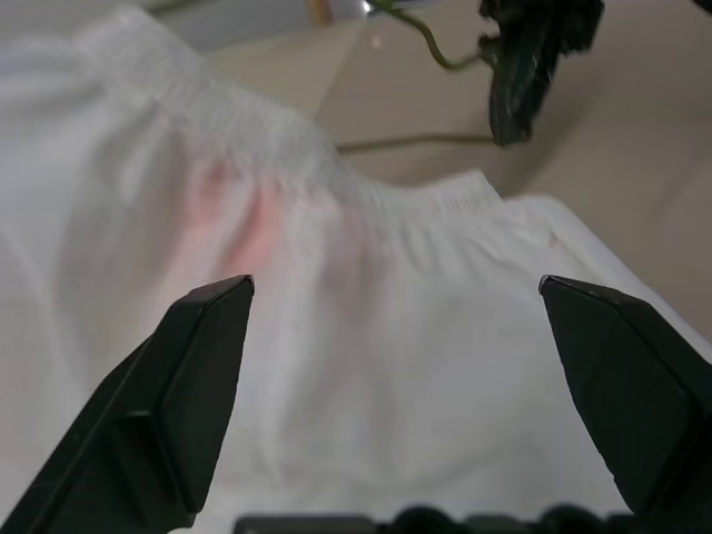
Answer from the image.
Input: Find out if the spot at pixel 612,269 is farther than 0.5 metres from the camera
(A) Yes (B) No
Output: (B) No
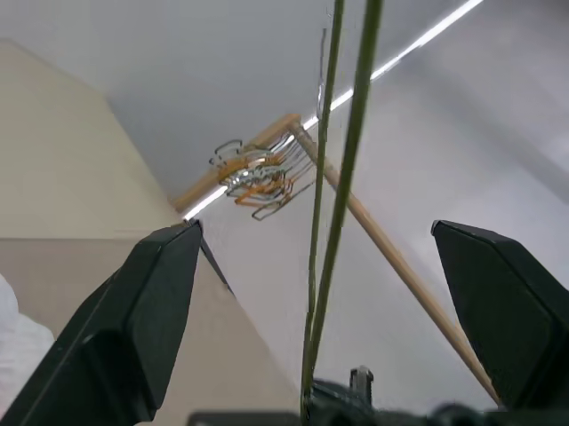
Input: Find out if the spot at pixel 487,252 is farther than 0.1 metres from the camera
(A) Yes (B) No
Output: (B) No
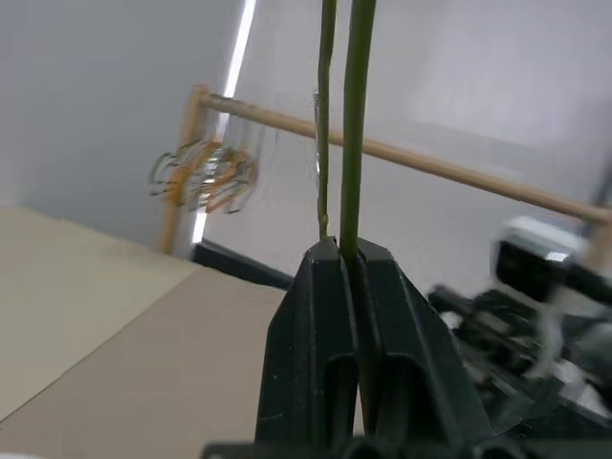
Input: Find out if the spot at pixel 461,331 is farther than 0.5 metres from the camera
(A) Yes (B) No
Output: (B) No
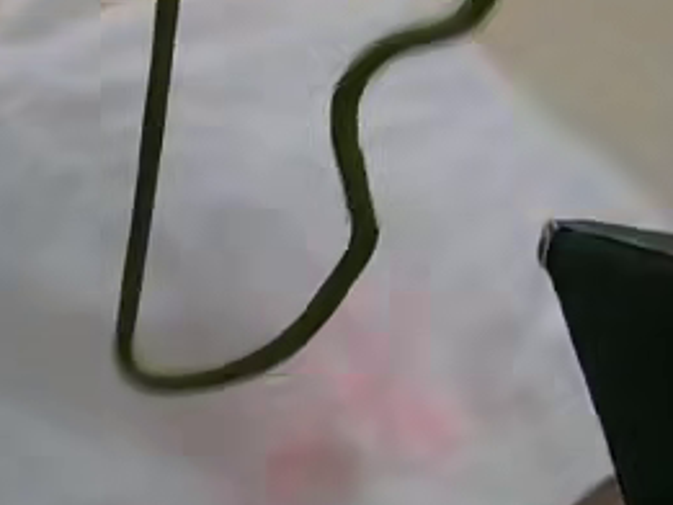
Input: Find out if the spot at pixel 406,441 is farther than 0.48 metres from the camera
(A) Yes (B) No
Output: (B) No
